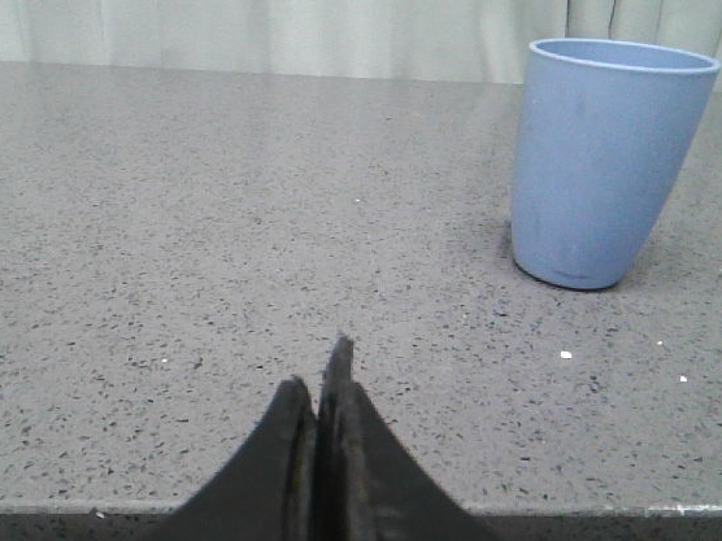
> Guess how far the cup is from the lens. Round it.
Maybe 0.26 m.
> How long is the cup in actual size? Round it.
I'd guess 0.12 m.
